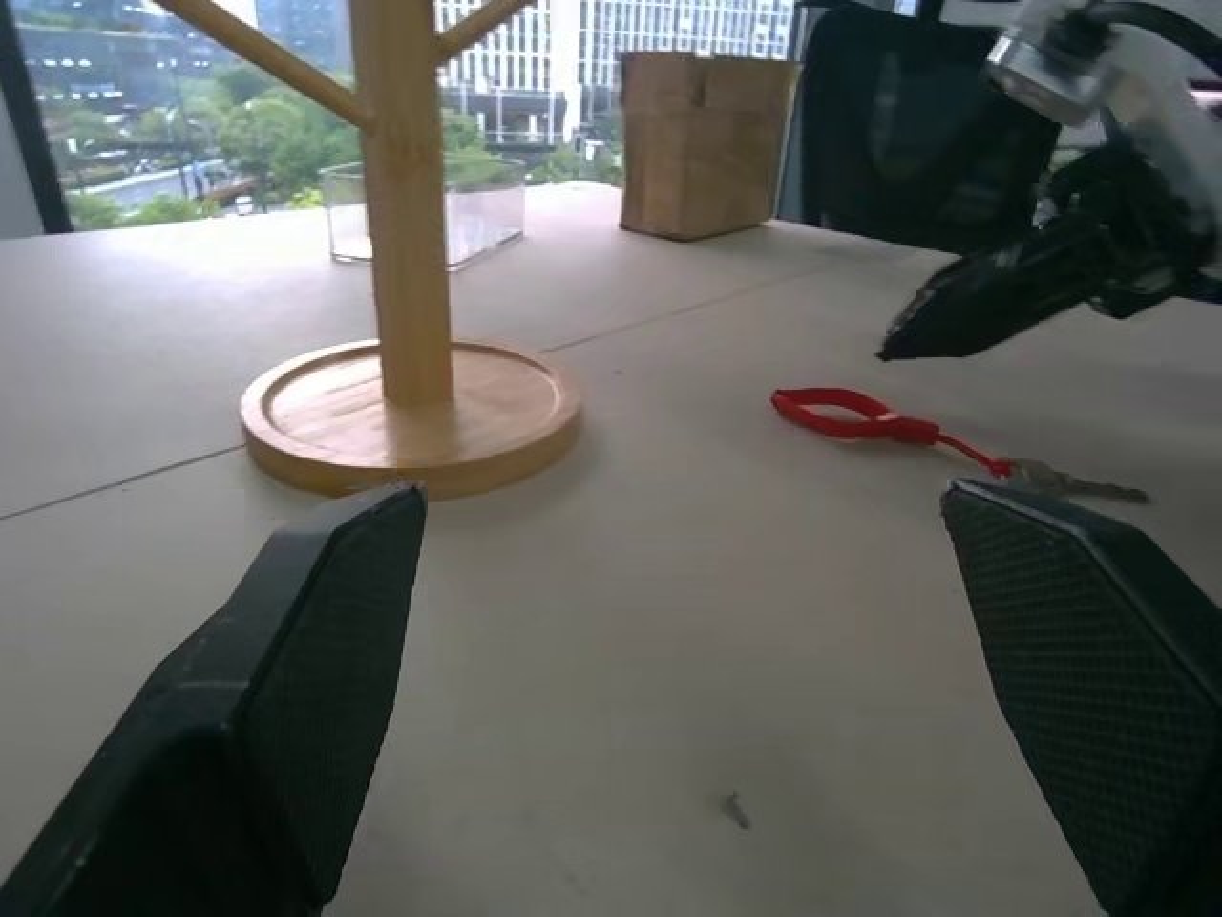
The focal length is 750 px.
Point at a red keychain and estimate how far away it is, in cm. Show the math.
Position in the image: (884, 425)
Opposite edges: (772, 396), (968, 445)
Span in pixels = √((968 − 772)² + (445 − 396)²) = 202 px
Actual span ≈ 8.2 cm
Distance = focal length × actual span ÷ span in pixels = 750 × 8.2 ÷ 202 = 30.4 cm
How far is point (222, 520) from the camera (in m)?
0.219
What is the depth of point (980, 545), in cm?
9.2
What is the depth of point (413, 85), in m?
0.234
